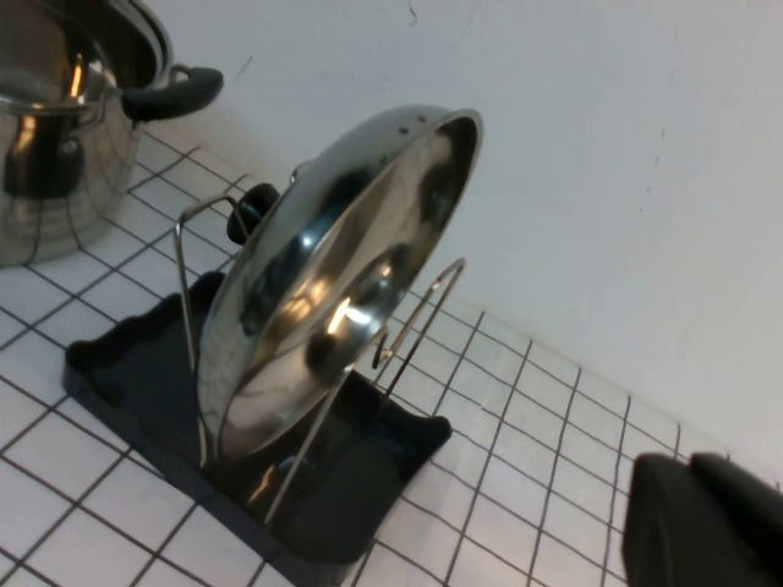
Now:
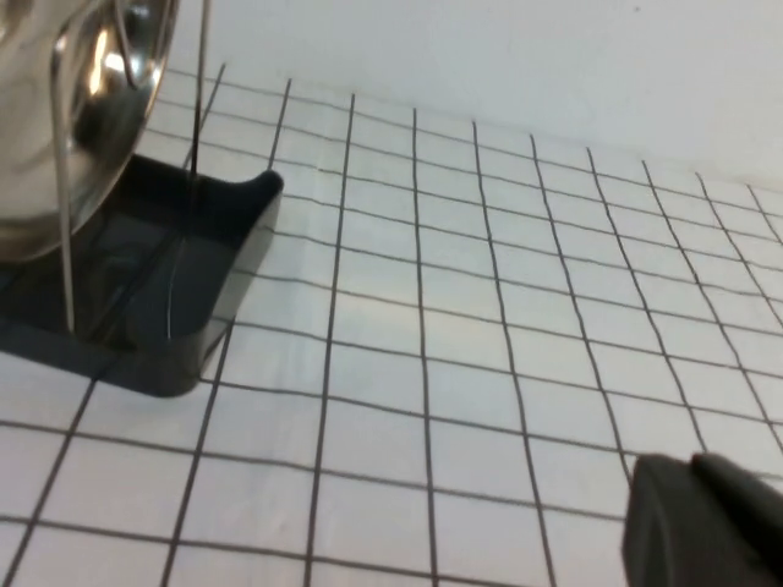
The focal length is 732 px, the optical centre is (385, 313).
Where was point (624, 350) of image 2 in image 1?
out of view
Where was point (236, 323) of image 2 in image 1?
[378, 542]
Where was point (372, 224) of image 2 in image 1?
[511, 477]
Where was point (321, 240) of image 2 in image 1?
[465, 480]
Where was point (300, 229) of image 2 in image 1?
[451, 464]
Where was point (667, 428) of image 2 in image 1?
out of view
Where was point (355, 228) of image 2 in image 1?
[496, 476]
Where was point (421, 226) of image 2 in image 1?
[552, 492]
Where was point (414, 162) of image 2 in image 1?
[564, 423]
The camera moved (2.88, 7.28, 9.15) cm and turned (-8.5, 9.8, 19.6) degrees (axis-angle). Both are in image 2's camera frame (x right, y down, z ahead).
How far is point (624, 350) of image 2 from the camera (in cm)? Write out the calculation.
Match in image 1: out of view, so can't triangulate
Estimated depth ≈ 42.6 cm
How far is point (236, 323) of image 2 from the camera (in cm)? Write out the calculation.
Match in image 1: (378, 542)
Lens distortion: small
With the camera's turn undone = (378, 542) rotated by (8.5, -9.8, -19.6) degrees = (314, 441)
Disparity in y = 441 − 323 = 118 px
Pixels from centre = 441 − 313 = 128 px
Depth = (focal length × move down − pixels from centre × move ahead) ÷ disparity = (732 × 7.28 − 128 × 9.15) ÷ 118 = (5328.96 − 1171.2) ÷ 118 = 4157.76 ÷ 118 = 35.2 cm
